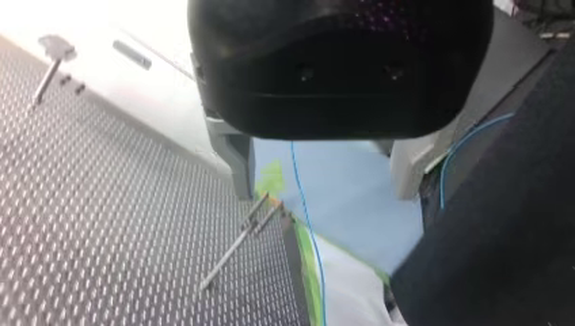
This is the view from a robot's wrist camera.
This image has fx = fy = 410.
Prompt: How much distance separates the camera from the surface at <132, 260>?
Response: approximately 53.4 cm

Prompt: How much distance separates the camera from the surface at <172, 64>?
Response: approximately 127.3 cm

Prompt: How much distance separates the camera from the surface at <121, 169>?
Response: approximately 68.6 cm

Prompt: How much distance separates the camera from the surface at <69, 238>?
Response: approximately 49.6 cm

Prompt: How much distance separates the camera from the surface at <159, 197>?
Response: approximately 69.2 cm

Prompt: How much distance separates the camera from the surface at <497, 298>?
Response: approximately 83.6 cm

